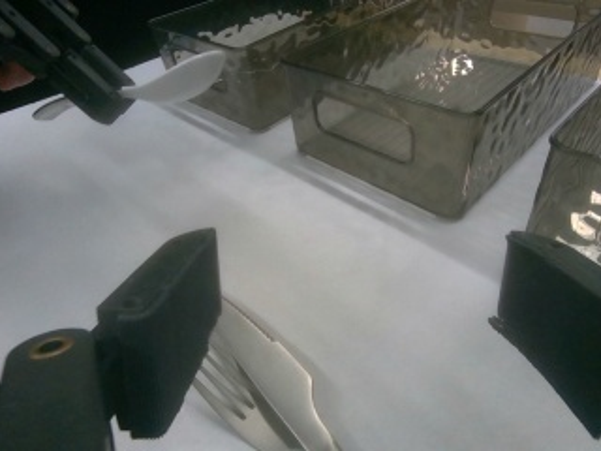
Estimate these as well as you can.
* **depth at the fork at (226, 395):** 7.6 in
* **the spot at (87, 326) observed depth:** 9.2 in
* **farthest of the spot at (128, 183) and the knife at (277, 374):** The spot at (128, 183)
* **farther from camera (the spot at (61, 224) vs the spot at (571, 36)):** The spot at (61, 224)
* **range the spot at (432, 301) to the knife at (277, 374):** 3.6 in
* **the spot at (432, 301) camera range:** 8.5 in
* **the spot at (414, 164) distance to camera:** 9.8 in
